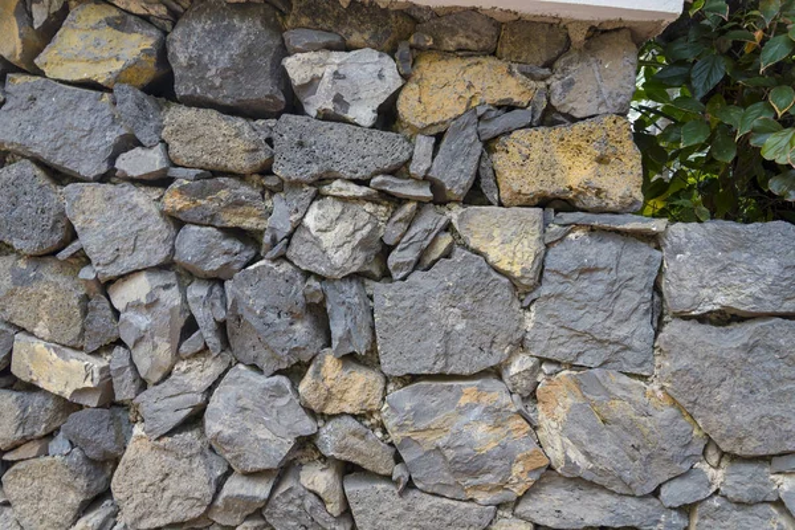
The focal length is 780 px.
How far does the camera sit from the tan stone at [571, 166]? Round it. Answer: The depth is 61 inches.
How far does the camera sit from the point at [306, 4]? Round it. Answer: The depth is 62 inches.
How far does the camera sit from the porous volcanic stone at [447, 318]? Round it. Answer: The depth is 62 inches.
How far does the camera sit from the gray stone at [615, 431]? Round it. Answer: The depth is 61 inches.
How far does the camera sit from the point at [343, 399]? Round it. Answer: The depth is 63 inches.
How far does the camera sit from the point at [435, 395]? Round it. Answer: The depth is 63 inches.
